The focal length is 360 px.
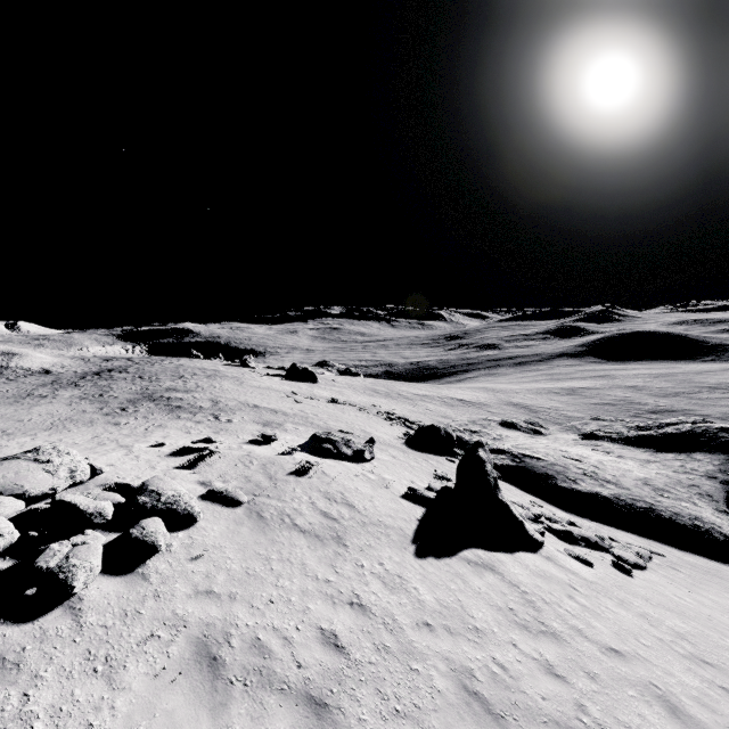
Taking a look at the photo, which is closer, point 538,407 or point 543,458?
point 543,458

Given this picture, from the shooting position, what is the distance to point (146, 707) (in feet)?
15.4

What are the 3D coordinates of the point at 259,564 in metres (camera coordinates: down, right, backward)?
(4.29, -2.26, -7.82)

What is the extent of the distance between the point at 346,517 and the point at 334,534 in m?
1.04

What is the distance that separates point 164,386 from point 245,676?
1449 inches

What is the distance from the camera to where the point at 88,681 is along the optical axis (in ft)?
15.7

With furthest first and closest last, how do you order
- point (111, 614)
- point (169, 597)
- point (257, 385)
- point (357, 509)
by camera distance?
1. point (257, 385)
2. point (357, 509)
3. point (169, 597)
4. point (111, 614)

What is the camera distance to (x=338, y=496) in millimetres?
11875

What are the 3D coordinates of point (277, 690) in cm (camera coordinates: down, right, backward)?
(477, -127, -533)

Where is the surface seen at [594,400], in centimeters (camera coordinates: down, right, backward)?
(621, 3975, -6312)

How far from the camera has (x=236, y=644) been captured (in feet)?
19.3

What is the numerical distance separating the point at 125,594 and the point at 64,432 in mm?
17874

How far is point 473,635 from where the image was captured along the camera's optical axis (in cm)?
739

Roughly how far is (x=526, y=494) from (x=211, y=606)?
767 inches

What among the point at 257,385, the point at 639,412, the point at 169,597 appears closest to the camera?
the point at 169,597

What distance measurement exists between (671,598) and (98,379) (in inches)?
2062

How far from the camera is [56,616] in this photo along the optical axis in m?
5.56

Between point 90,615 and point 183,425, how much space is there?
1733cm

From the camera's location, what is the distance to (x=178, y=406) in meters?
28.0

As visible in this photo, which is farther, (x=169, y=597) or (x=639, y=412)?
(x=639, y=412)

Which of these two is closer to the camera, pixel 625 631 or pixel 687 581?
pixel 625 631

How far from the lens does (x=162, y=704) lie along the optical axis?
4.77 metres

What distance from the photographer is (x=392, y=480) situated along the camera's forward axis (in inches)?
555
